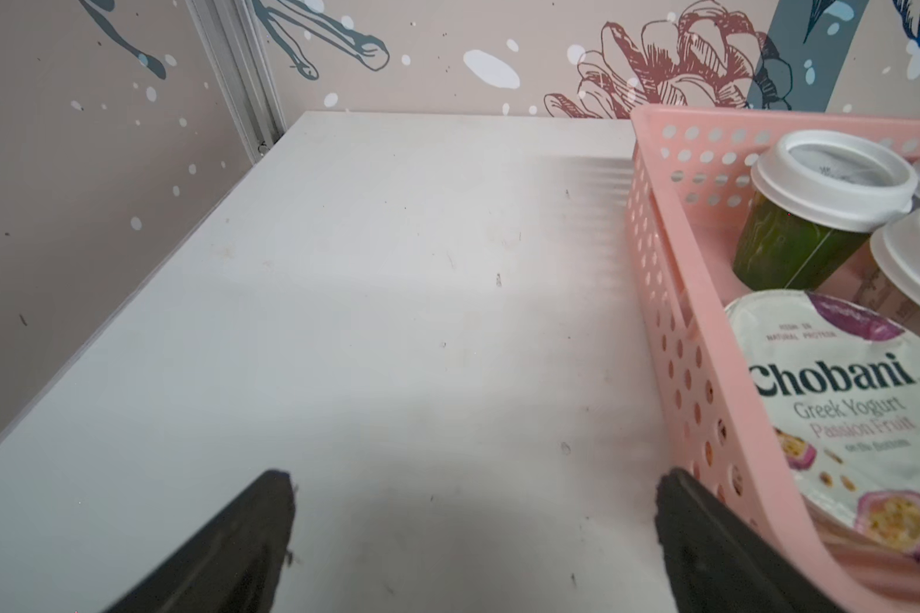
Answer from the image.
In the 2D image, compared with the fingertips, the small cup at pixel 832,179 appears higher.
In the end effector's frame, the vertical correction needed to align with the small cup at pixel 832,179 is 3.2 centimeters up.
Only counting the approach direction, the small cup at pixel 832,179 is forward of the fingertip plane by 13.3 centimeters.
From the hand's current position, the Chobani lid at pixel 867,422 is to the right.
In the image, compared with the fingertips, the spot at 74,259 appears higher.
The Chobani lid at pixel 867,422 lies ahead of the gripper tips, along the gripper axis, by 3.7 centimeters.
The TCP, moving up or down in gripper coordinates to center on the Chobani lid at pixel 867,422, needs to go 2.2 centimeters down.
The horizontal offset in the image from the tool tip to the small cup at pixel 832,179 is 18.1 centimeters right.
